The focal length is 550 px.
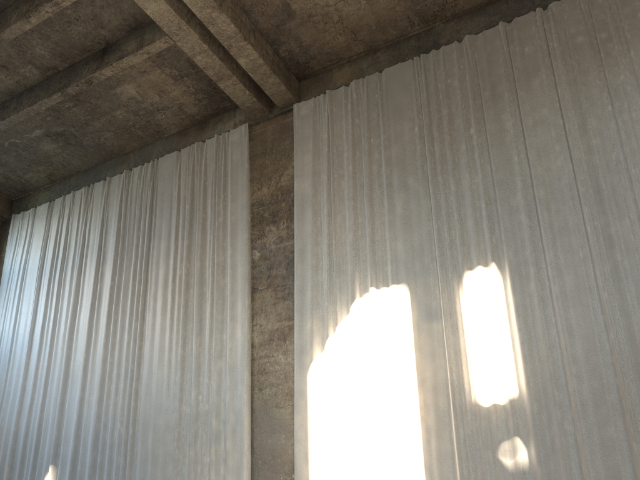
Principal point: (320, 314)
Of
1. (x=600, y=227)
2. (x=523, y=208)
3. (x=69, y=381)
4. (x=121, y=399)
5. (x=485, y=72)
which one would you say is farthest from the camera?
(x=69, y=381)

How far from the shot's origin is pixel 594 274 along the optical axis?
7.44 meters

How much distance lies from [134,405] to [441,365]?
6.06m

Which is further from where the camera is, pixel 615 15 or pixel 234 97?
pixel 234 97

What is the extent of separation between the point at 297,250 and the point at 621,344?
17.5 ft

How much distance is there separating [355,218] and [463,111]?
246cm

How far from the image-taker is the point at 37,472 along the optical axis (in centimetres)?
1143

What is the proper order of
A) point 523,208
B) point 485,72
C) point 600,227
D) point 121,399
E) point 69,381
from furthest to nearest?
point 69,381, point 121,399, point 485,72, point 523,208, point 600,227

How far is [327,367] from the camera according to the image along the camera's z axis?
348 inches

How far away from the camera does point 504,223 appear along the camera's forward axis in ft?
26.7

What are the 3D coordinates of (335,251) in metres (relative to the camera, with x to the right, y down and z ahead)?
(0.27, -1.08, 9.45)

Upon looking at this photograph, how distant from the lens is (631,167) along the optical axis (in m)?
7.53

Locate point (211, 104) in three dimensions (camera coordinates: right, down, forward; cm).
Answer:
(-233, -452, 1182)

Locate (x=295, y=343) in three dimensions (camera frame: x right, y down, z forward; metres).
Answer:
(-0.42, 0.50, 9.33)

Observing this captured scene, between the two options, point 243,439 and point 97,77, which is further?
point 97,77

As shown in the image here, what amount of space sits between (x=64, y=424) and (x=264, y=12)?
901 cm

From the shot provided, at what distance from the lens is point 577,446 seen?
6.95 meters

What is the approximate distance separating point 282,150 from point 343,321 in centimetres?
405

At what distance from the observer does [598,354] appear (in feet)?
23.2

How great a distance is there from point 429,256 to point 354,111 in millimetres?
3401

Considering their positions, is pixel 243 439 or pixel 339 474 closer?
pixel 339 474

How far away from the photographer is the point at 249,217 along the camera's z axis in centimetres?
1073

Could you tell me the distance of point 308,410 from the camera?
884 cm
